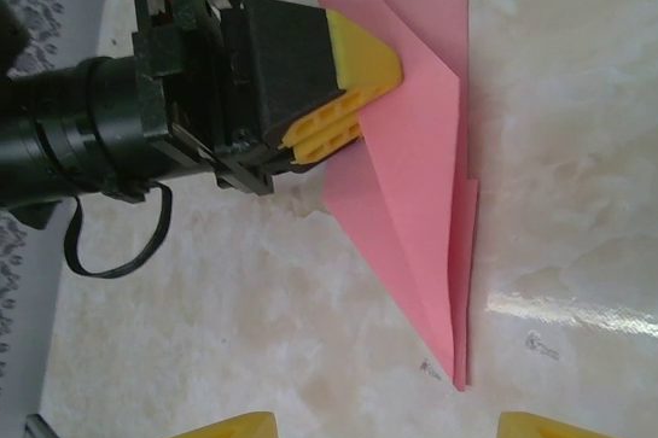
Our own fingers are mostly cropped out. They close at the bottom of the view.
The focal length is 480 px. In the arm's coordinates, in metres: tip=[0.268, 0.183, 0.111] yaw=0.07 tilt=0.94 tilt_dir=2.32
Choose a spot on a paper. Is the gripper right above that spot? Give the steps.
Paper: at (415, 191)
Spot straight below the gripper: (575, 401)
Offset right in the picture ≈ -0.048 m
Offset up in the picture ≈ 0.085 m
Picture right, in the arm's axes = (cos(yaw), sin(yaw)) = (cos(0.07), sin(0.07)) = (0.998, 0.070)
Picture up, in the arm's axes = (-sin(yaw), cos(yaw)) = (-0.070, 0.998)
Move = offset right × picture right + offset up × picture up = -0.048 × (0.998, 0.070) + 0.085 × (-0.070, 0.998) = (-0.054, 0.081) m
Target = tip + move = (0.268, 0.183) + (-0.054, 0.081) = (0.214, 0.264) m
Distance to move = √((-0.054)² + 0.081²) = 0.097 m
Lined up (within 0.02 m)? 0.097 ≥ 0.02, so no
